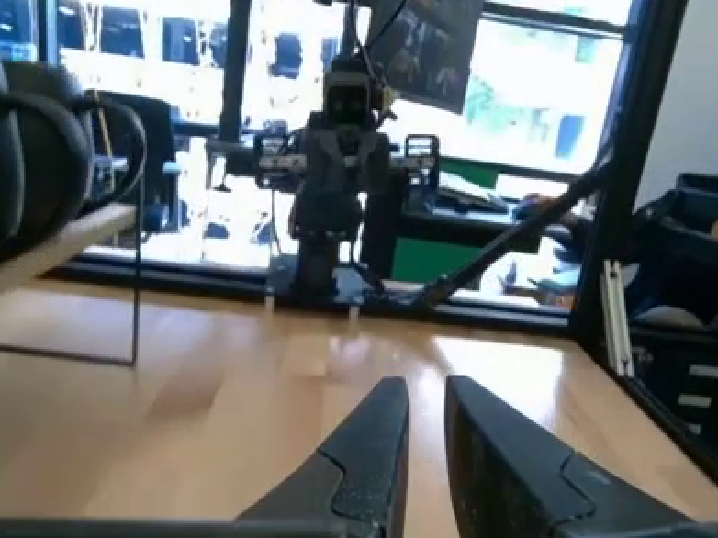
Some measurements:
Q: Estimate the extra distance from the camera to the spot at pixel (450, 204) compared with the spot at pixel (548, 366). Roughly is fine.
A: 617 millimetres
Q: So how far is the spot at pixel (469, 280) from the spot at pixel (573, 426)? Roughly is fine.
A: 274 millimetres
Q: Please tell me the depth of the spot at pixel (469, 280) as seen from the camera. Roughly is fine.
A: 773 millimetres
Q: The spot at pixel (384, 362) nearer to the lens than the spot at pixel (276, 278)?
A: yep
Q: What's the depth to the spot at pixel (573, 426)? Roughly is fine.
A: 539 millimetres
